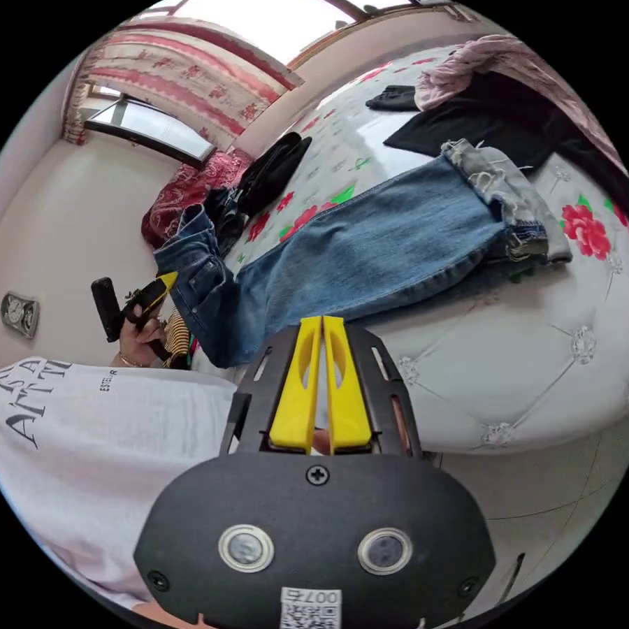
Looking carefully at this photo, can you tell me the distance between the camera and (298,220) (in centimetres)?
50.8

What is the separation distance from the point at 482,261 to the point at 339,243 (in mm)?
219

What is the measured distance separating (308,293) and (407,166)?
0.313 meters

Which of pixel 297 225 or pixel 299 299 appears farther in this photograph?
pixel 297 225

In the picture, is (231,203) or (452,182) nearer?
(452,182)

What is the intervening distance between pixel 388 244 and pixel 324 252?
0.123 m

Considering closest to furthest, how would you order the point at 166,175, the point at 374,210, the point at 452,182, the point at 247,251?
the point at 452,182
the point at 374,210
the point at 247,251
the point at 166,175

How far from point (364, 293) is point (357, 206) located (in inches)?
6.69

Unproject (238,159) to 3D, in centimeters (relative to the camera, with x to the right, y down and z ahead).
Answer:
(-77.9, -162.6, 159.1)

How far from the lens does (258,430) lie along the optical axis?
0.060 metres

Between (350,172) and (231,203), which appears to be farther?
(231,203)

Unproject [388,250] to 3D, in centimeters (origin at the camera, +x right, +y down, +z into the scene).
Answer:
(10.3, -8.9, 25.2)

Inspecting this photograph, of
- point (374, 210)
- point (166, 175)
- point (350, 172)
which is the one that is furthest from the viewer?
point (166, 175)

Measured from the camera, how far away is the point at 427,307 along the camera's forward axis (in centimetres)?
20.7

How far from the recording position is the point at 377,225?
28.0cm

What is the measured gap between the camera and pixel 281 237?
552mm

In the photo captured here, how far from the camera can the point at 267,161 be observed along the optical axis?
0.674 m

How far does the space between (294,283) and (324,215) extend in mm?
145

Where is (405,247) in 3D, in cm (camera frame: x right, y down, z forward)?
(12.0, -8.9, 23.5)

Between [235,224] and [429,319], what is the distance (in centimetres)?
99.8

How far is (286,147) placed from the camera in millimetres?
673

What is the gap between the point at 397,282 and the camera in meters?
0.230

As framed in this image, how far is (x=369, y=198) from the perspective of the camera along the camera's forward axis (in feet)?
0.987
